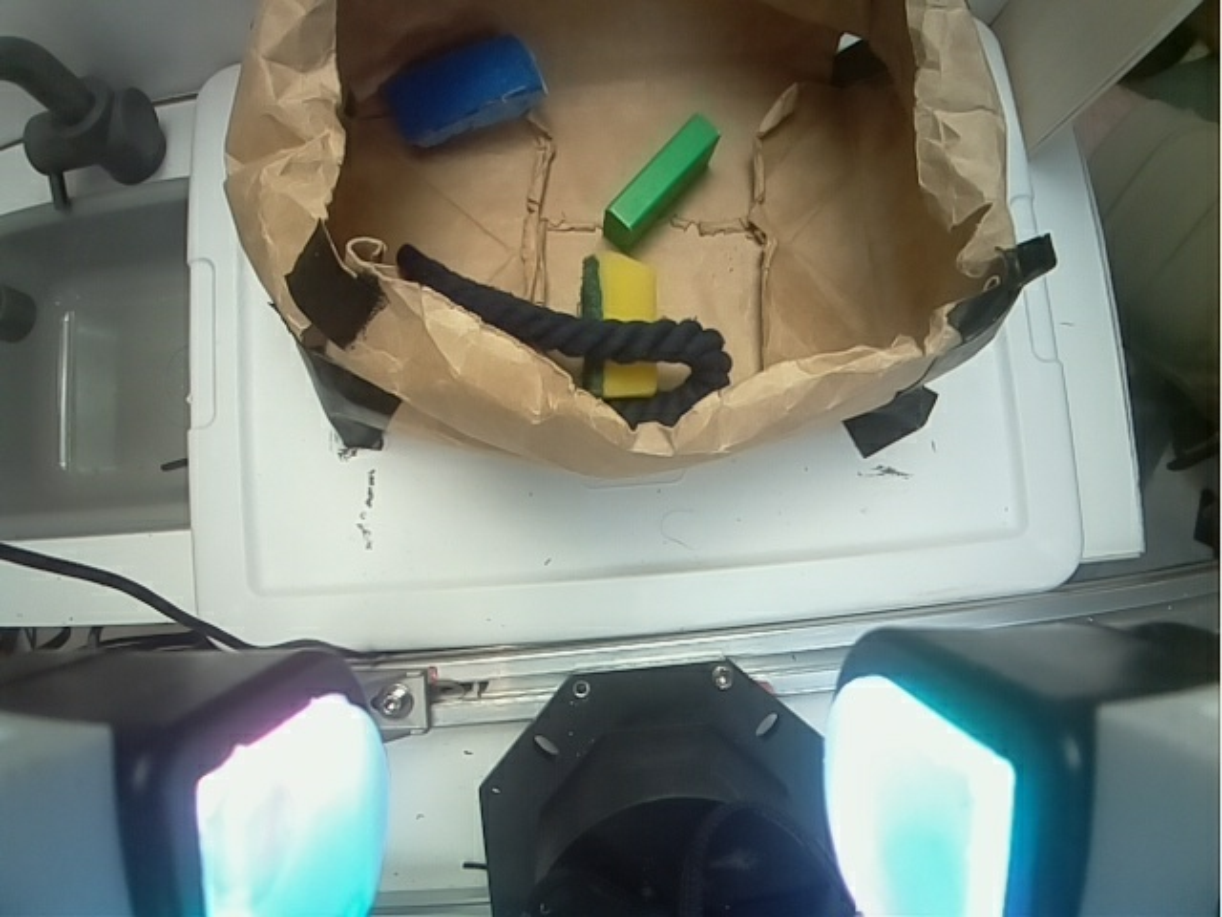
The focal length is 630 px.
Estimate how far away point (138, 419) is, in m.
0.312
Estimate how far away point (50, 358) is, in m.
0.319
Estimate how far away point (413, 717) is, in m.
0.270
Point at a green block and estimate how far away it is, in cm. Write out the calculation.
Position in the image: (665, 180)
Edges: (609, 239), (713, 127)
Size in pixels = sqrt((713 - 609)^2 + (239 - 127)^2) = 153 px
True size: about 6.5 cm
Distance from the camera = focal length * true size / size in pixels = 630 * 6.5 / 153 = 26.8 cm
